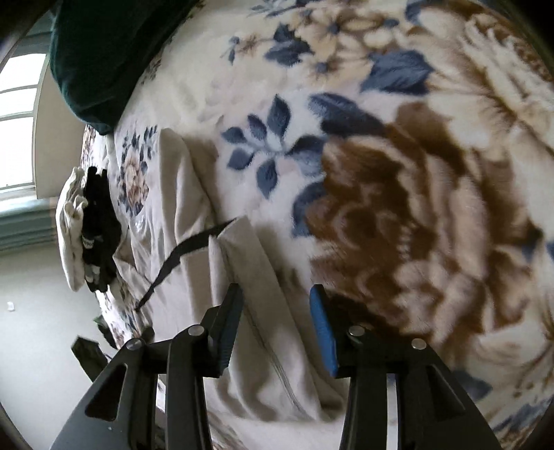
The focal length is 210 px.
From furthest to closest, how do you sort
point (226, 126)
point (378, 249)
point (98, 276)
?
1. point (98, 276)
2. point (226, 126)
3. point (378, 249)

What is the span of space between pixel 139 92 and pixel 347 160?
41.9 cm

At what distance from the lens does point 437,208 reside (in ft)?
0.300

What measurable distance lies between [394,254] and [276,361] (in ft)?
0.346

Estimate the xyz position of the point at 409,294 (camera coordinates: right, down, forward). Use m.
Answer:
(0.076, 0.034, 0.103)

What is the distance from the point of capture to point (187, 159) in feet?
0.579

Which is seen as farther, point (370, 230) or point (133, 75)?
point (133, 75)

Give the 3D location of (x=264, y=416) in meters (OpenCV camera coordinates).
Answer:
(-0.010, 0.146, 0.126)

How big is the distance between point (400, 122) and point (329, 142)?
47mm

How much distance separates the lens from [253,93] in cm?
14.9

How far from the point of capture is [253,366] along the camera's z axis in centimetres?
13.0

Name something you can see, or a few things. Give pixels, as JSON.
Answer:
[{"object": "window", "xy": [17, 103]}]

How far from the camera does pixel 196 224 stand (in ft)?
0.570

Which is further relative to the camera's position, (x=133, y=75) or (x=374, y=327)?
(x=133, y=75)

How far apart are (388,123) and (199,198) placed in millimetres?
158

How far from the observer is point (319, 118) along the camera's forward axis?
0.406ft

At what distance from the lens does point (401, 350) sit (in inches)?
2.47

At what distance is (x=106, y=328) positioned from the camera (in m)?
1.298
